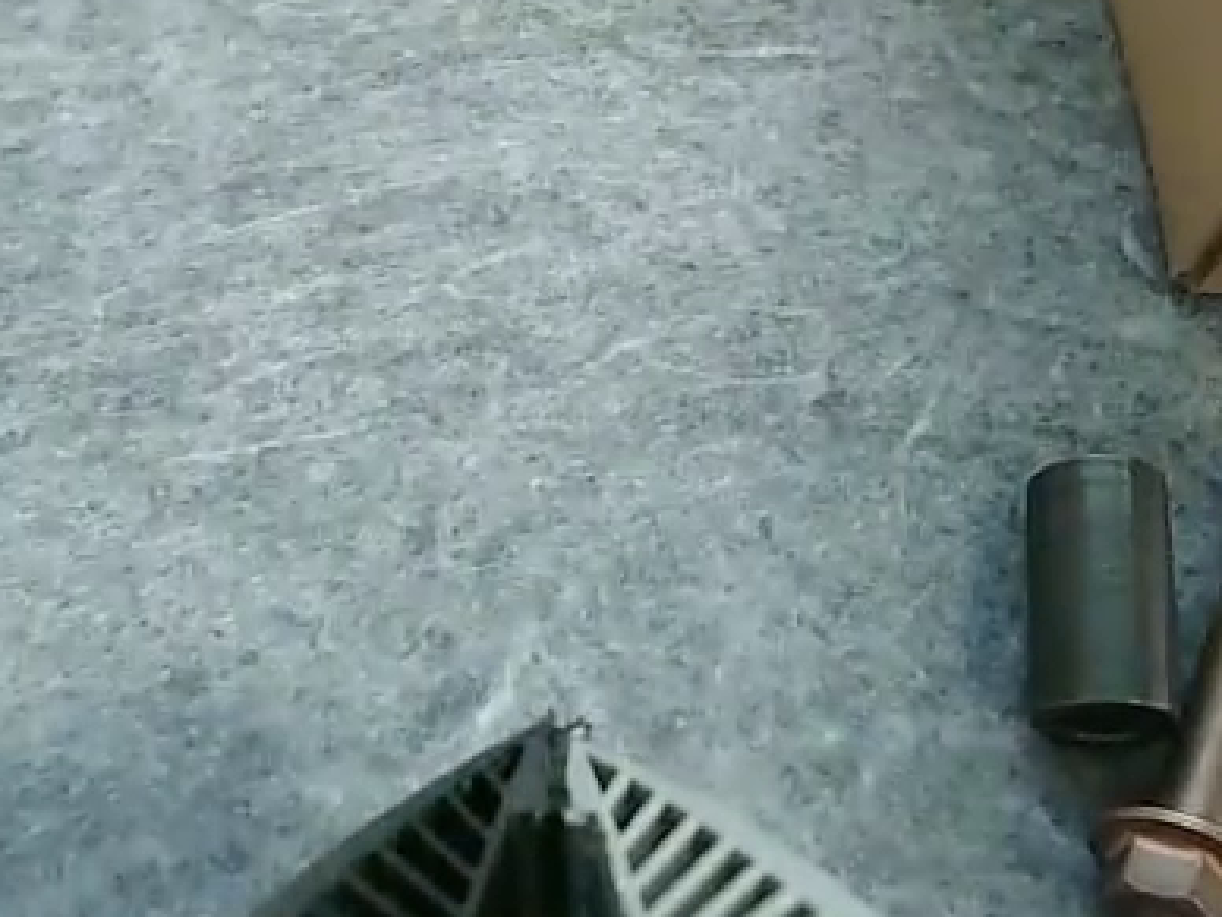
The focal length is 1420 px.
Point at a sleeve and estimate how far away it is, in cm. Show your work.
Location: (1100, 594)
Endpoints: (1096, 458), (1103, 741)
Size in the image = √((1103 - 1096)² + (741 - 458)²) = 283 px
Physical size ≈ 3.6 cm
Distance from the camera = focal length × physical size / size in the image = 1420 × 3.6 / 283 = 18.1 cm
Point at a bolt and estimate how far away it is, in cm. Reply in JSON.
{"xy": [1214, 710], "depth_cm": 17.3}
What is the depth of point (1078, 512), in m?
0.18
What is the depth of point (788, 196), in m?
0.21
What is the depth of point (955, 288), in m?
0.21
